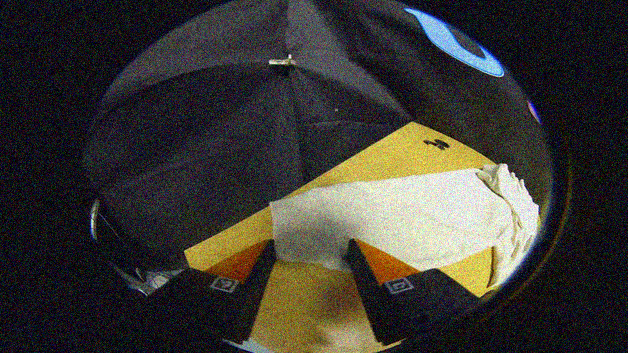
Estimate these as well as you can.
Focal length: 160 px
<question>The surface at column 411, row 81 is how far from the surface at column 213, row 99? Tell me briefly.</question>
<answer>roughly 641 mm</answer>
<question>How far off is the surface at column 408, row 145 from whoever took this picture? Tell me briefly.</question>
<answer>Maybe 335 mm.</answer>
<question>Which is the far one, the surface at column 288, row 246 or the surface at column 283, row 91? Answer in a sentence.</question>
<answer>It would be the surface at column 283, row 91.</answer>
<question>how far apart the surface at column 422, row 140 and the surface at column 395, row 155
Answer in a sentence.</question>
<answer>They're about 176 mm apart.</answer>
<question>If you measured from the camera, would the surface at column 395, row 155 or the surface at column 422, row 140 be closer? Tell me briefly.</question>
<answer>Looks like the surface at column 395, row 155.</answer>
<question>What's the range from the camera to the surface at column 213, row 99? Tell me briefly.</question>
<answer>Approximately 341 mm.</answer>
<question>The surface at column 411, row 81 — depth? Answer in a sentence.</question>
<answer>I'd estimate 351 mm.</answer>
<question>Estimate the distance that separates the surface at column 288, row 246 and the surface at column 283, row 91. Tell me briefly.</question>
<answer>Roughly 539 mm in a straight line.</answer>
